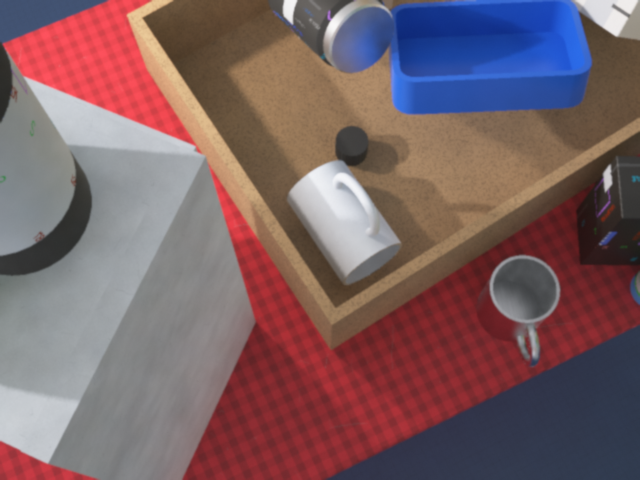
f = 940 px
Euclidean distance the tray at pixel (487,50) to the jar at pixel (340,29)	18.6 cm
distance from camera to the spot at pixel (537,435)	184.6 cm
distance camera to the jar at pixel (340,29)	91.6 cm
estimated 3D distance, the spot at pixel (537,435) to the mug at pixel (520,299)	91.4 cm
depth of the tray at pixel (487,50)	101.0 cm
